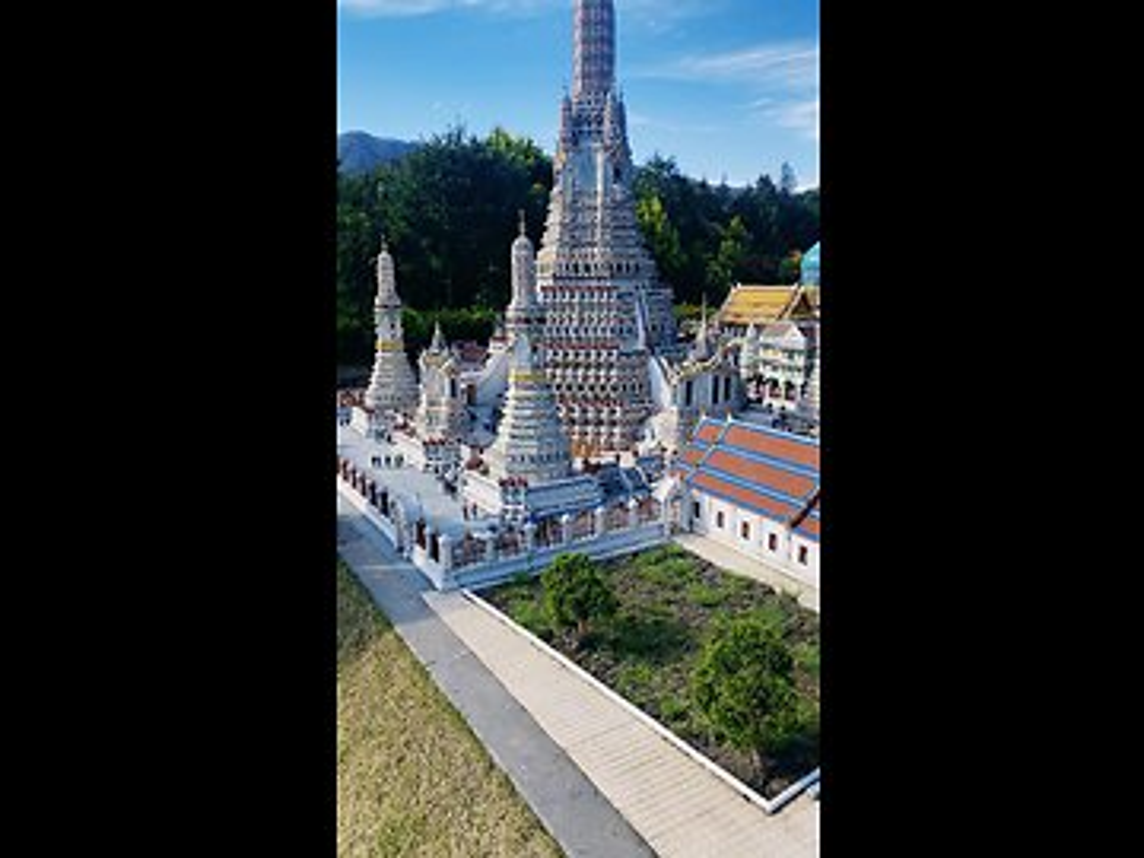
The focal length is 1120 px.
What would you say the width of the green tree at pixel column 745, row 684 is (cm)? Just the number.
40

What's your best estimate of how long the green tree at pixel column 745, row 684 is (cm)? Just the number.
59

Distance of the green tree at pixel column 745, row 684 from the lens (cm)? Just the number.
436

